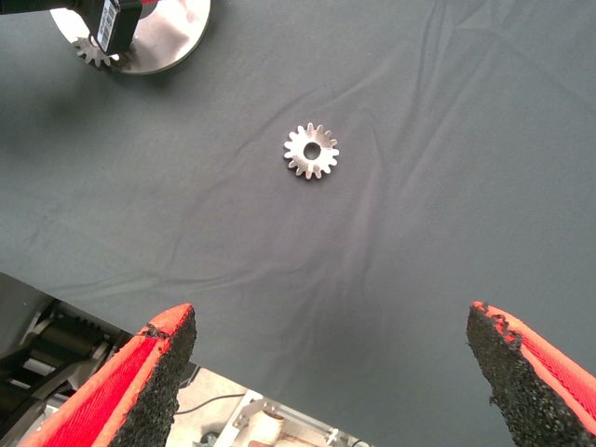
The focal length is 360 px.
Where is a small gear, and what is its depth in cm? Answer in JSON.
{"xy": [313, 139], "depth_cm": 32.5}
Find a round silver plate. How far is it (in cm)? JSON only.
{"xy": [169, 34], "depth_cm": 31.9}
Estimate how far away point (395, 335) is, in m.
0.389
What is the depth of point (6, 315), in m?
0.822
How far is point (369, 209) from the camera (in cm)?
36.8
